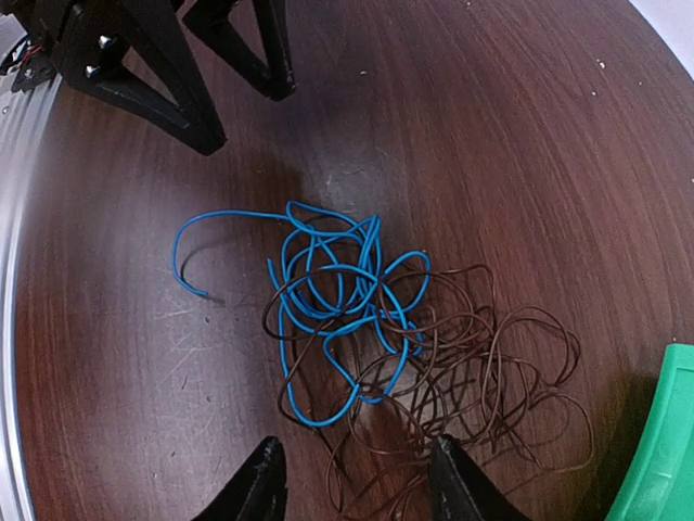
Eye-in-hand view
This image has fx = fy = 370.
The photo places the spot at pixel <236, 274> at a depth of 198mm.
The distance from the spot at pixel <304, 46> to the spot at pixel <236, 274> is 188mm.
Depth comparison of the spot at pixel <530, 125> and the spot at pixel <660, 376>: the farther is the spot at pixel <530, 125>.
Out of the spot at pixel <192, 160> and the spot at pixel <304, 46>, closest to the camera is the spot at pixel <192, 160>.
